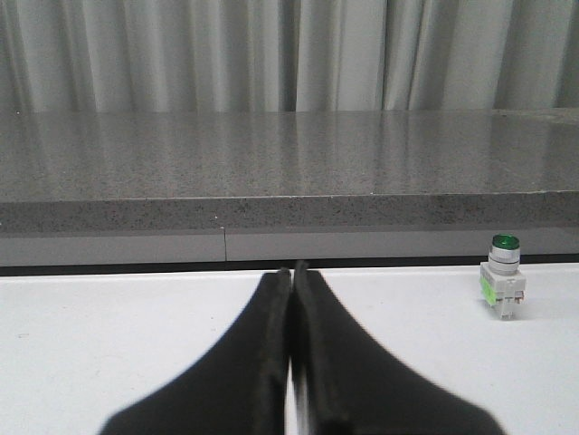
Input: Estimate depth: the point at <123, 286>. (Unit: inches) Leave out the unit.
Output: 20.3
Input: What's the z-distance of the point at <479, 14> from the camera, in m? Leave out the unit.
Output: 1.083
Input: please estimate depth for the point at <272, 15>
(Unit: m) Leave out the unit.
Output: 1.031
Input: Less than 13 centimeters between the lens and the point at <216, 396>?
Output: Yes
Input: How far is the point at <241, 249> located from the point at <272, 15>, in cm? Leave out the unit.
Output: 68.3
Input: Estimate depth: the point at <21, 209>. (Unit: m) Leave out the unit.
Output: 0.512
